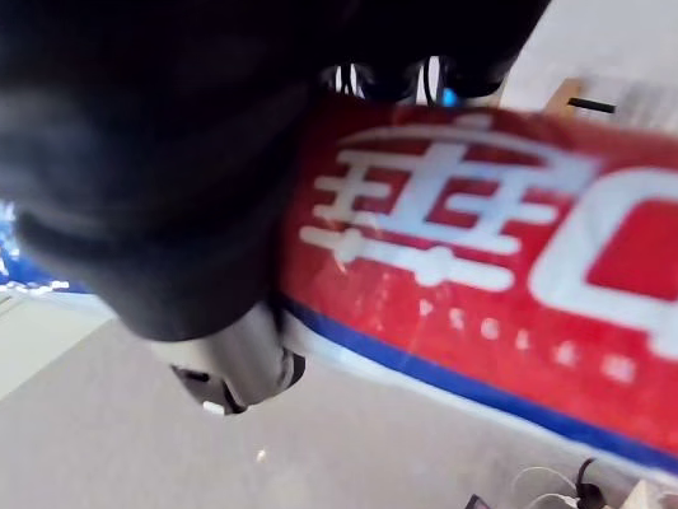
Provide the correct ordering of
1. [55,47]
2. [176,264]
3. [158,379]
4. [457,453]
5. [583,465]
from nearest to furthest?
[55,47] < [176,264] < [583,465] < [457,453] < [158,379]

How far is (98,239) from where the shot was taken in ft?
0.18

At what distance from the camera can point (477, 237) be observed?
0.210 feet

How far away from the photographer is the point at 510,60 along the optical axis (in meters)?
0.08

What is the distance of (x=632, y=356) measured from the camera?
0.06m

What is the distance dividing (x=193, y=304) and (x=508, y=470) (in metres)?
0.90

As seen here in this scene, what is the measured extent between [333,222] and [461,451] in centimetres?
90.4

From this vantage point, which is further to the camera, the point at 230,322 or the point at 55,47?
the point at 230,322

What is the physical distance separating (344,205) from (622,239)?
0.142 feet

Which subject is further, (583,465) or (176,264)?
(583,465)

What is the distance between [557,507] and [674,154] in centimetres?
86.9

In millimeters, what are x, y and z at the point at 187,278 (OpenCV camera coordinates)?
(-24, 4, 60)

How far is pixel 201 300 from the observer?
0.214 feet

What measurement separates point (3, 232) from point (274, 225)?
0.470 feet

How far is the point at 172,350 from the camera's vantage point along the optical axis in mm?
73

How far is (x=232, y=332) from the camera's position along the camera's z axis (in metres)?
0.07

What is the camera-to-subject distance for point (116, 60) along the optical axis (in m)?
0.04

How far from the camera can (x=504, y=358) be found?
2.46 inches

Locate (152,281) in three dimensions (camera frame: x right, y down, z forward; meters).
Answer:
(-0.029, 0.004, 0.059)

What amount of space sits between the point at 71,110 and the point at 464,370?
2.59 inches

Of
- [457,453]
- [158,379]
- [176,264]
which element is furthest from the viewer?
[158,379]

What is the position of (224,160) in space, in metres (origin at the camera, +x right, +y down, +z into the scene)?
(-0.016, -0.013, 0.054)

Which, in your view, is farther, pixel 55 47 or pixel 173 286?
pixel 173 286
